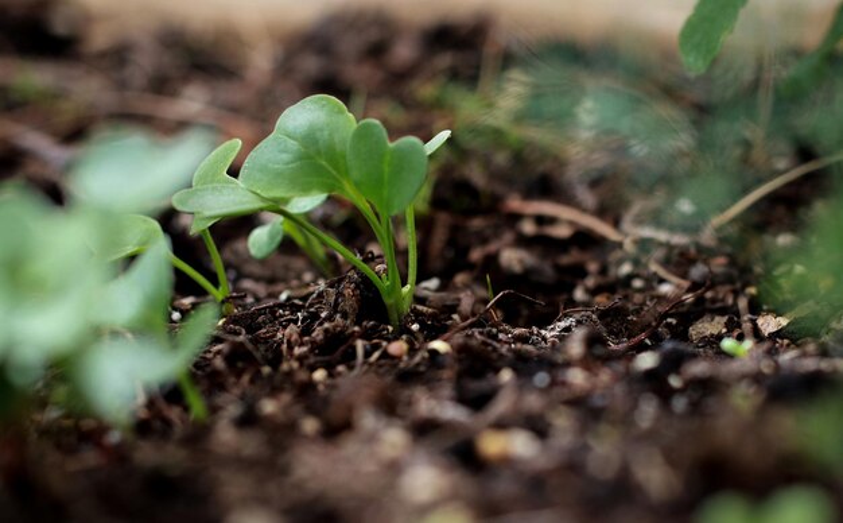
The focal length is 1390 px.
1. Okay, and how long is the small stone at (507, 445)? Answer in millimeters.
It measures roughly 10 millimeters.
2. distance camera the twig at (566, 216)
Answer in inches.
Looks like 13.7 inches.
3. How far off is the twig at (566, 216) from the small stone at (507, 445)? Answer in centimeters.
The distance is about 13.6 centimeters.
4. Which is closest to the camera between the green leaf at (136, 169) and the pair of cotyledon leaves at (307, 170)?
The green leaf is closer to the camera.
